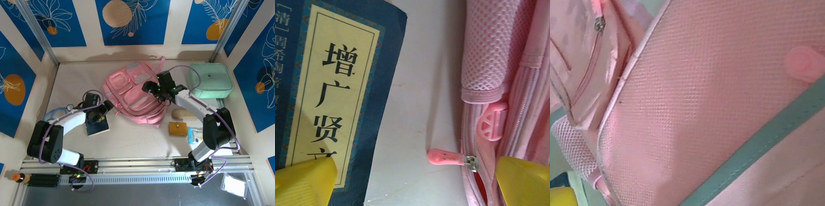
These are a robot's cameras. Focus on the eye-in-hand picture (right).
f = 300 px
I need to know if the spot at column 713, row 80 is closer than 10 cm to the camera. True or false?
false
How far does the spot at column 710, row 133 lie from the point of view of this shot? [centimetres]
15.8 cm
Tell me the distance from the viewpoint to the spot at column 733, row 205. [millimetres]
149 mm
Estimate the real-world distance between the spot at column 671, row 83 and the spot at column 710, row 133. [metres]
0.038 m
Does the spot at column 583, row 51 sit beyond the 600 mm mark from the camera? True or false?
false
